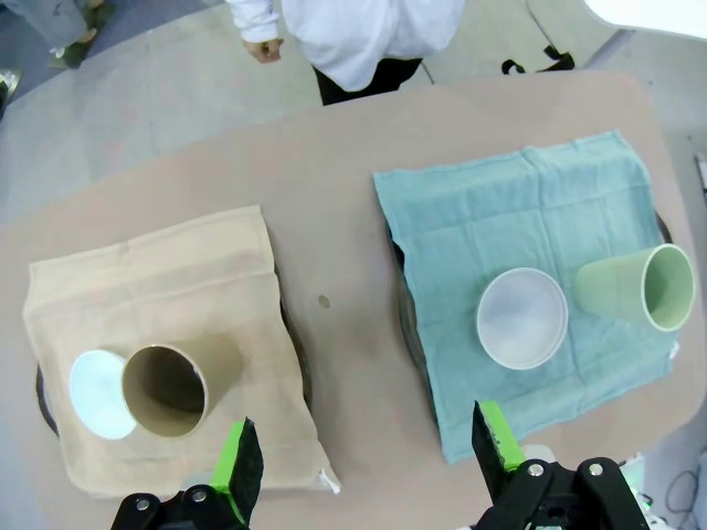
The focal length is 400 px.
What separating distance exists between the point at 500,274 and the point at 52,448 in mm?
715

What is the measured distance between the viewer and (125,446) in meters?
0.458

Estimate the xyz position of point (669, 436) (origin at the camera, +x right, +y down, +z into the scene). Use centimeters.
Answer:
(146.1, 75.6, 130.6)

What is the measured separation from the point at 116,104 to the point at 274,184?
4.756ft

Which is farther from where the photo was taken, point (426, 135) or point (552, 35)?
point (552, 35)

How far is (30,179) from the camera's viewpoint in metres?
1.391

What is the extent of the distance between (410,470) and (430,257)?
0.894ft

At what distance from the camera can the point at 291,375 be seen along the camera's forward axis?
17.73 inches

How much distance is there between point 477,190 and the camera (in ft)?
1.489

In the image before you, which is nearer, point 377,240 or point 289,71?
point 377,240

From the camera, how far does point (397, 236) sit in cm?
45.4

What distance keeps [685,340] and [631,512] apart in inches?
24.59

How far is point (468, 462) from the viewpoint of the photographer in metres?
0.469

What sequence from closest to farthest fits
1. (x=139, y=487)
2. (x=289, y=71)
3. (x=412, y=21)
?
(x=139, y=487) < (x=412, y=21) < (x=289, y=71)

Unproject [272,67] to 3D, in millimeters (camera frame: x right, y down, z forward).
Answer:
(-313, -801, 1410)

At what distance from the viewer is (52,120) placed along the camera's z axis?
1406mm

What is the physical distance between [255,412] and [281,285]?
16.0cm

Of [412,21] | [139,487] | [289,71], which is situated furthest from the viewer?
[289,71]

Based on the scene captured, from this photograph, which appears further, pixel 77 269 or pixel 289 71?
pixel 289 71

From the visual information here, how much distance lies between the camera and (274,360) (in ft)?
1.512

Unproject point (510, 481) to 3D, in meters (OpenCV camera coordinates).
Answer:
(0.041, 0.054, 0.088)

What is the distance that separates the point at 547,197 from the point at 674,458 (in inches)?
71.59

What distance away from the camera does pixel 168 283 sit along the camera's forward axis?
0.460m
